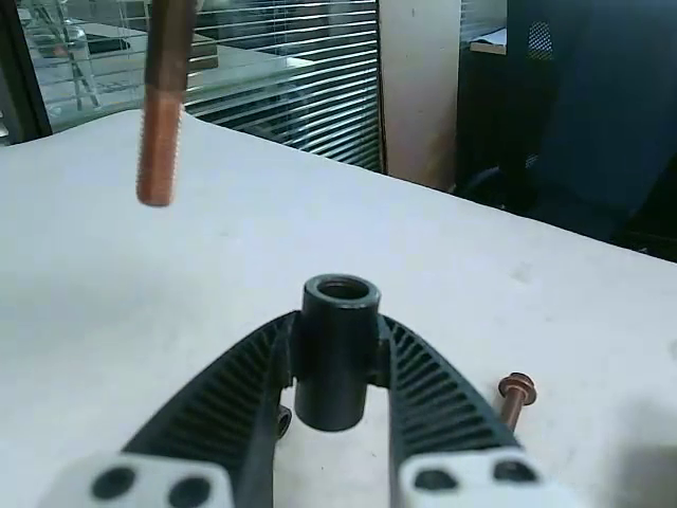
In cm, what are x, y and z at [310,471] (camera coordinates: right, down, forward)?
(-1.8, 10.7, 23.5)

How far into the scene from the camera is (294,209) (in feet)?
1.647

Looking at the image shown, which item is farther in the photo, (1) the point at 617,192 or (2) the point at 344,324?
(1) the point at 617,192

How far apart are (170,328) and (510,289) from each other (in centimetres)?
26.6

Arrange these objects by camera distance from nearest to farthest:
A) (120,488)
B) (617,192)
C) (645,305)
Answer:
1. (120,488)
2. (645,305)
3. (617,192)

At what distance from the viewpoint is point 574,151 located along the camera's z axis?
0.562 m

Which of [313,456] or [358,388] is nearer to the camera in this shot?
[358,388]

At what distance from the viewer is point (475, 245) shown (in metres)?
0.465

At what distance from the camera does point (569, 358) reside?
0.321 m

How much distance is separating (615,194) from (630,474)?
0.392 metres

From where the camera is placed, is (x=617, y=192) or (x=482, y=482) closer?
(x=482, y=482)

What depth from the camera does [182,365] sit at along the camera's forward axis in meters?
0.291

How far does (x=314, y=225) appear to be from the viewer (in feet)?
1.548

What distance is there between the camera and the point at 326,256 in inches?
16.69

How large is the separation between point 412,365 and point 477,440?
25mm

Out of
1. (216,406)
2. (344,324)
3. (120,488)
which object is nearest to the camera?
(120,488)

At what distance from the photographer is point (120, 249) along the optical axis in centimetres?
40.4

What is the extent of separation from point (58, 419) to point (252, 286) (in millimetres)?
155

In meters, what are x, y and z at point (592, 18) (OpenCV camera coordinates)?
(0.263, -0.254, 0.514)

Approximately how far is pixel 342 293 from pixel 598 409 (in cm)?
22.4

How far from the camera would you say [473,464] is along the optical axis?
7.7 cm

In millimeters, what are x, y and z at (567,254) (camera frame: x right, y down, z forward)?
(207, 0, 452)

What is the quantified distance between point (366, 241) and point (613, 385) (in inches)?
9.18
